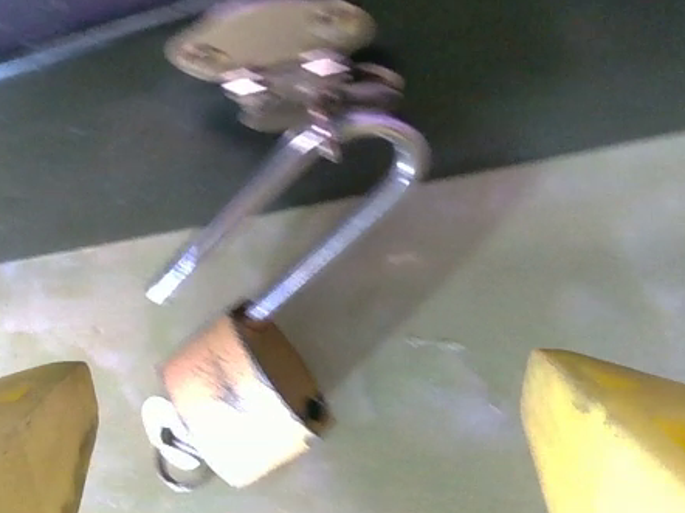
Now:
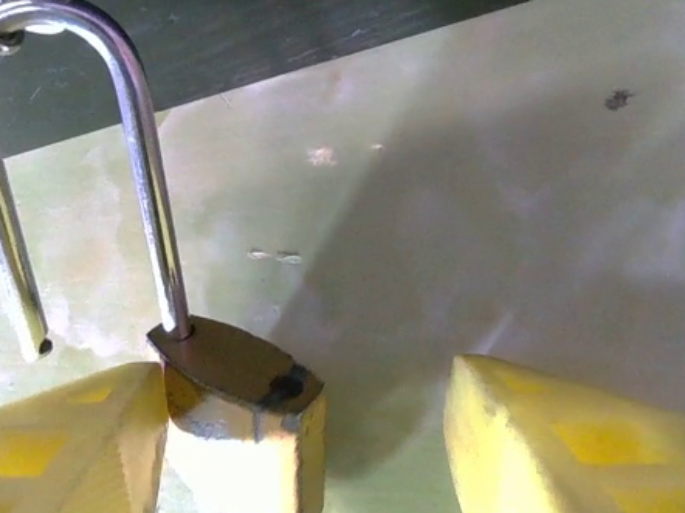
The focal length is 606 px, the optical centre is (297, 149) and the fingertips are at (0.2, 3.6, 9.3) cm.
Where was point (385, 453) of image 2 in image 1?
out of view
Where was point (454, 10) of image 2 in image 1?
[602, 139]
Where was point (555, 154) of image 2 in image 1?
out of view
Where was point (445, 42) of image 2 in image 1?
[585, 164]
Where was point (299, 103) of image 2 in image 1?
[457, 208]
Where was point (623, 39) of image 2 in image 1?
out of view
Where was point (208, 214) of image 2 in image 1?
[363, 301]
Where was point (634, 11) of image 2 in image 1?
out of view
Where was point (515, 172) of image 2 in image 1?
[661, 275]
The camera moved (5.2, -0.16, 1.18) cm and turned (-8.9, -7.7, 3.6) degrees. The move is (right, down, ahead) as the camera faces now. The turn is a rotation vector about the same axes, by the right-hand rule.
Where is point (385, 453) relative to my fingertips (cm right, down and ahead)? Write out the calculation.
Same point in image 1: out of view, so can't triangulate
Depth ≈ 9.8 cm
Right of the camera = (x − centre x) × depth / focal length = (385 − 297) × 9.8 / 606 = 1.4 cm
Down from the camera = (y − centre y) × depth / focal length = (453 − 149) × 9.8 / 606 = 4.9 cm
Offset = (right, down, depth) − fingertips = (1.4, 4.9, 9.8) − (0.2, 3.6, 9.3) = (1.2, 1.3, 0.5) cm
Between the fingers? maybe
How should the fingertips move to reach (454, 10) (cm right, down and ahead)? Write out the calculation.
Same point in image 1: (602, 139)
Lens distortion: small
Corrected for the turn = (602, 139) rotated by (8.9, 7.7, -3.6) degrees = (715, 15)
Parallax in x = 715 − 454 = 261 px
Pixels from centre = 715 − 297 = 418 px
Depth = (focal length × move right − pixels from centre × move ahead) / parallax = (606 × 5.2 − 418 × 1.18) / 261 = (3151.2 − 493.24) / 261 = 2657.96 / 261 = 10.2 cm
Right of the camera = (x − centre x) × depth / focal length = (454 − 297) × 10.2 / 606 = 2.6 cm
Down from the camera = (y − centre y) × depth / focal length = (10 − 149) × 10.2 / 606 = -2.3 cm
Offset = (right, down, depth) − fingertips = (2.6, -2.3, 10.2) − (0.2, 3.6, 9.3) = (2.4, -5.9, 0.9) cm
Between the fingers? no
